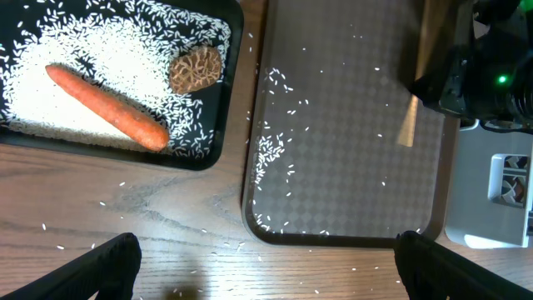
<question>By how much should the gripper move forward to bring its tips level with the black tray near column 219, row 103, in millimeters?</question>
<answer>Roughly 239 mm</answer>
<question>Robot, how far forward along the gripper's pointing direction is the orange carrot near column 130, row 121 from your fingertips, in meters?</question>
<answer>Roughly 0.187 m</answer>
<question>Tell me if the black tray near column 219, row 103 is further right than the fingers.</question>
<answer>Nope</answer>
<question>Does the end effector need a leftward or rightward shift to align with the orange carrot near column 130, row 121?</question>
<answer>Left</answer>
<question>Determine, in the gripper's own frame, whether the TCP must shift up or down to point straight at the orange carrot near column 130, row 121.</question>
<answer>Down</answer>
